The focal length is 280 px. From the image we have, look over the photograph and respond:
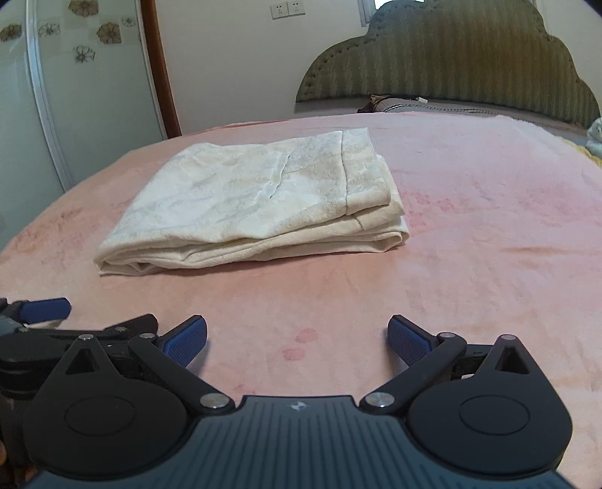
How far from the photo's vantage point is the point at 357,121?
57.2cm

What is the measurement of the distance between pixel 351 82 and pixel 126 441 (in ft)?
4.866

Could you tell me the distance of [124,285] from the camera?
0.682 ft

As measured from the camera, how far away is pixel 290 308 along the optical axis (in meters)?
0.175

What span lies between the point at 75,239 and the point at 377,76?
1395 mm

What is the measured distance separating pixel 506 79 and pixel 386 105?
0.824m

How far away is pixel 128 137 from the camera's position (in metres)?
1.107

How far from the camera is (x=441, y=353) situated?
0.075 m

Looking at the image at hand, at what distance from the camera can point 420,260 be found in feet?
0.636

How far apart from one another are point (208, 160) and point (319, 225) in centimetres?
21.0

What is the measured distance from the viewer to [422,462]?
37 mm

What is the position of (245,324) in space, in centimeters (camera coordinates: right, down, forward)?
(-3.4, 4.4, 16.8)

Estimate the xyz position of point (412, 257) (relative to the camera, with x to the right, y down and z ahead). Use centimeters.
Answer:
(8.3, 0.3, 19.8)

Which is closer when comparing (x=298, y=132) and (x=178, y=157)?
(x=178, y=157)

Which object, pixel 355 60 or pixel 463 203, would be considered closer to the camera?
pixel 463 203

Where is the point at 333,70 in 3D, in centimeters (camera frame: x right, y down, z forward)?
(16.3, -90.1, 116.8)

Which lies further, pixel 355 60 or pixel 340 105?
pixel 340 105

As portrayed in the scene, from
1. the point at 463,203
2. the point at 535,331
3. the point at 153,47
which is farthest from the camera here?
the point at 153,47

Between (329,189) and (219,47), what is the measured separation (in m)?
1.463

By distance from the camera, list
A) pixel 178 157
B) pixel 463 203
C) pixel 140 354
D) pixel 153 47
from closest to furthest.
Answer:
pixel 140 354
pixel 463 203
pixel 178 157
pixel 153 47

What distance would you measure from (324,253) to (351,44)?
1.355 m

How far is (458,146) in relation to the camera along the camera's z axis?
15.57 inches

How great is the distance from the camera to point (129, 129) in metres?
1.108
